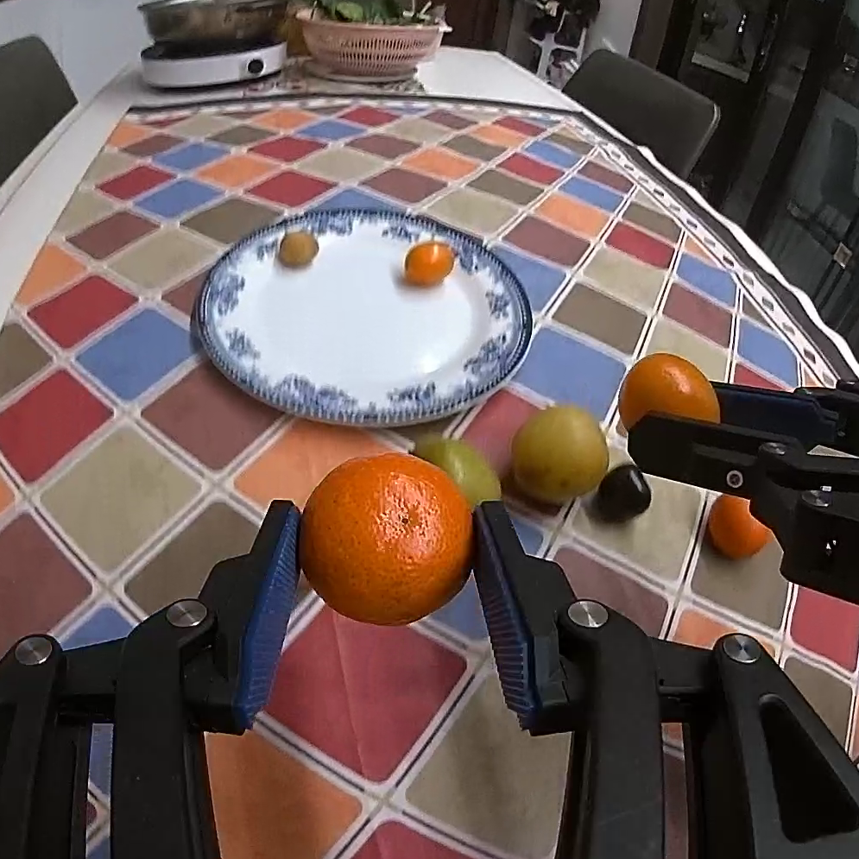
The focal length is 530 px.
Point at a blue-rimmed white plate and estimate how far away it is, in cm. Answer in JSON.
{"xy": [337, 341], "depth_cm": 32.4}
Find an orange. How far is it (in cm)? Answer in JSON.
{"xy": [384, 524], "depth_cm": 10.2}
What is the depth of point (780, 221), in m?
1.198
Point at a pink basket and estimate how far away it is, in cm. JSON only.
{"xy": [346, 48], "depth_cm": 69.3}
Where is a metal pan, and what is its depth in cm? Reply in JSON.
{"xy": [241, 14], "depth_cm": 61.8}
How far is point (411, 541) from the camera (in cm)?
10.1
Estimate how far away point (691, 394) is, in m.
0.142
